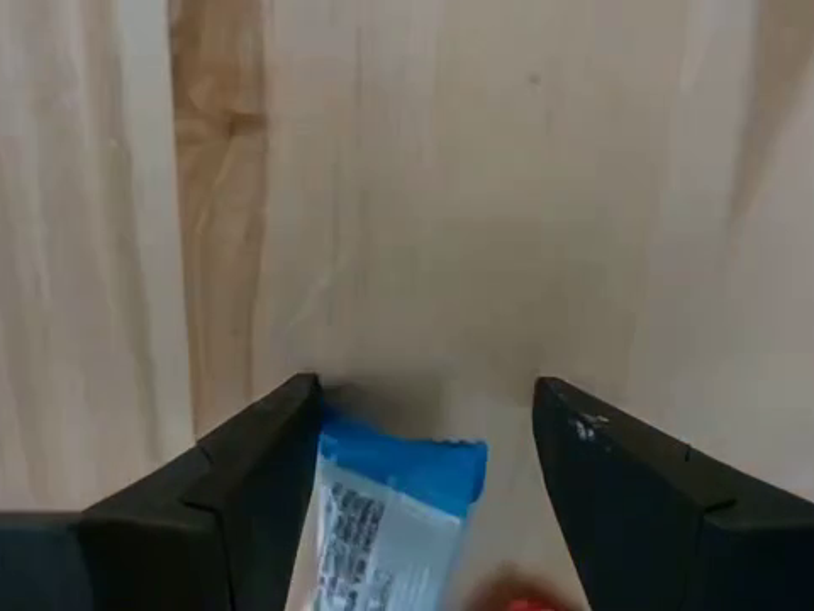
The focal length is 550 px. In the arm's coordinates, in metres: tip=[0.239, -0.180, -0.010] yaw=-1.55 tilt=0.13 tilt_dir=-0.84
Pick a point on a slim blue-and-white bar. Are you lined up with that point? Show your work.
Slim blue-and-white bar: pixel (387, 518)
Where the gripper would land: (429, 399)
Gap right in the image ~ -0.010 m
Gap up in the image ~ -0.015 m
Image right, in the arm's axes = (cos(yaw), sin(yaw)) = (cos(-1.55), sin(-1.55)) = (0.021, -1.000)
Image up, in the arm's axes = (-sin(yaw), cos(yaw)) = (1.000, 0.021)
Move = gap right * image right + gap up * image up = -0.010 * (0.021, -1.000) + (-0.015) * (1.000, 0.021) = (-0.015, 0.010) m
New position = tip + move = (0.239, -0.180) + (-0.015, 0.010) = (0.224, -0.170) m
Length of the move = sqrt((-0.015)**2 + 0.010**2) = 0.018 m
Lined up (within 0.02 m)? 0.018 < 0.02, so yes
